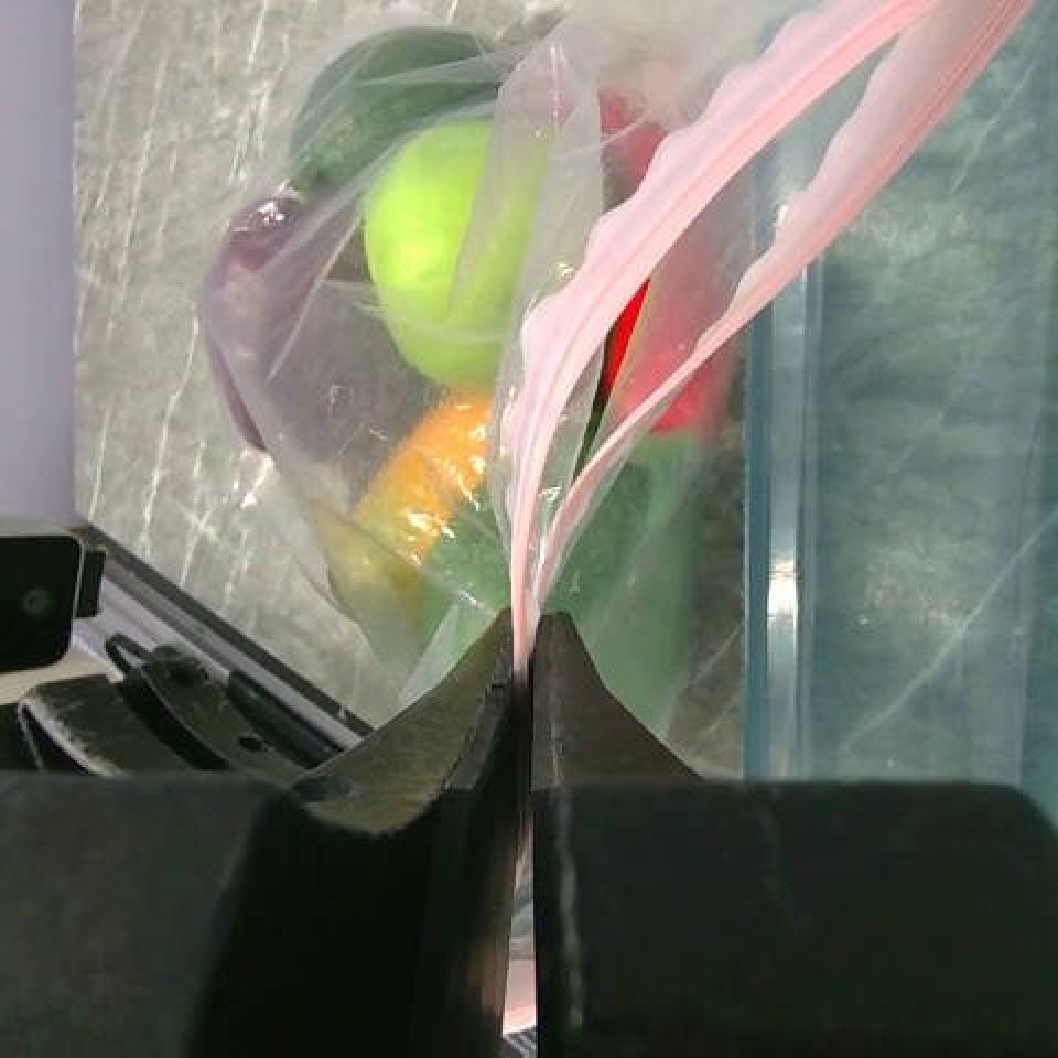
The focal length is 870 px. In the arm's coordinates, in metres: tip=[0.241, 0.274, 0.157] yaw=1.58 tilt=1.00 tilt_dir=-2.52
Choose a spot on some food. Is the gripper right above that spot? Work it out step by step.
Food: pixel (446, 318)
Spot straight below the gripper: (879, 543)
Gap right in the picture ≈ -0.085 m
Gap up in the picture ≈ 0.064 m
Picture right, in the arm's axes = (cos(yaw), sin(yaw)) = (cos(1.58), sin(1.58)) = (-0.009, 1.000)
Picture up, in the arm's axes = (-sin(yaw), cos(yaw)) = (-1.000, -0.009)
Move = gap right × picture right + gap up × picture up = -0.085 × (-0.009, 1.000) + 0.064 × (-1.000, -0.009) = (-0.063, -0.086) m
Target = tip + move = (0.241, 0.274) + (-0.063, -0.086) = (0.178, 0.188) m
Distance to move = √((-0.063)² + (-0.086)²) = 0.107 m
Lined up (within 0.02 m)? 0.107 ≥ 0.02, so no
